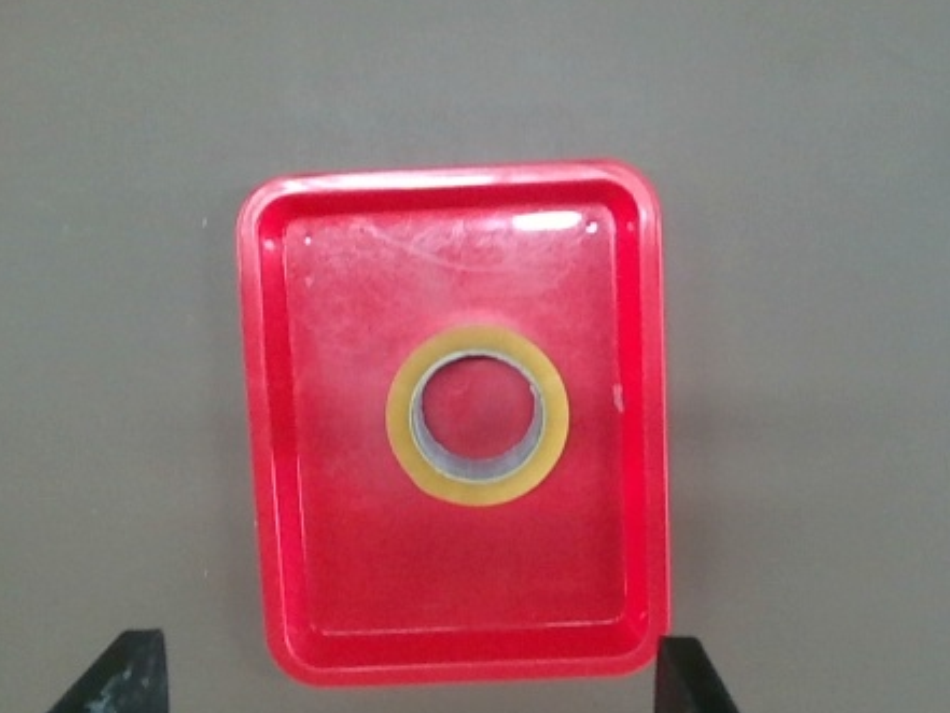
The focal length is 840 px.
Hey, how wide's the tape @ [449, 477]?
11.0 cm.

